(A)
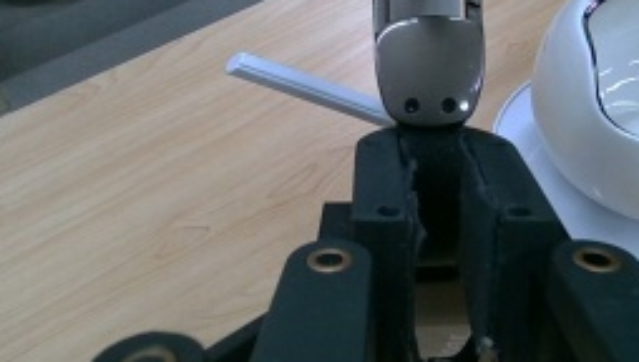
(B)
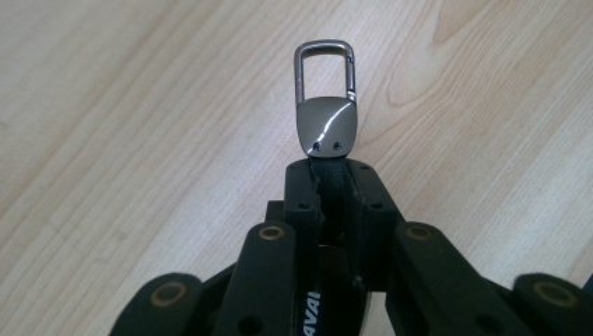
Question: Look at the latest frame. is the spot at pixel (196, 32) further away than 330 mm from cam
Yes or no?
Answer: No.

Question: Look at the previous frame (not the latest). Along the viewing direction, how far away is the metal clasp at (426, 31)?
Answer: 104 mm.

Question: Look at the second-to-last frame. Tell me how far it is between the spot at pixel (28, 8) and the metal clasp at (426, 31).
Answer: 1920 mm.

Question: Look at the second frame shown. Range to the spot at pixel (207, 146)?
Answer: 164 mm.

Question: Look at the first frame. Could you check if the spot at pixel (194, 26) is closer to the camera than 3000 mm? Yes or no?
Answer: Yes.

